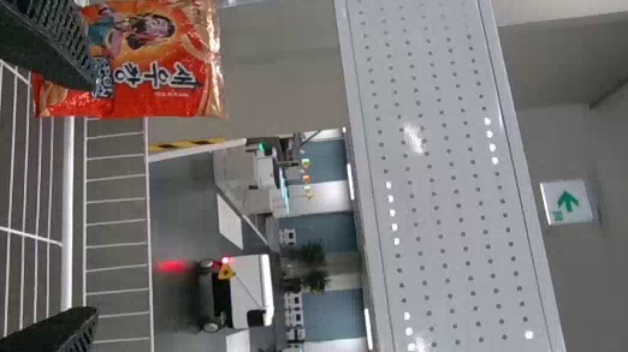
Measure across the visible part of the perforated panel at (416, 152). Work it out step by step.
Physical span ≈ 19.6 cm
Endpoints: (352, 161), (520, 139)
Span in the image = √((520 − 352)² + (161 − 139)²) = 169 px
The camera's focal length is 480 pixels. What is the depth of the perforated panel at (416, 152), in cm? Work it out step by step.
Distance = focal length × physical span / span in the image = 480 × 19.6 / 169 = 55.7 cm
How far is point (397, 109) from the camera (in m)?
0.56
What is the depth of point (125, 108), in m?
0.55
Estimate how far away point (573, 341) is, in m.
2.25
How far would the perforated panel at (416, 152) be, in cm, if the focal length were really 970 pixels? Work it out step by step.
Distance = focal length × physical span / span in the image = 970 × 19.6 / 169 = 112.5 cm
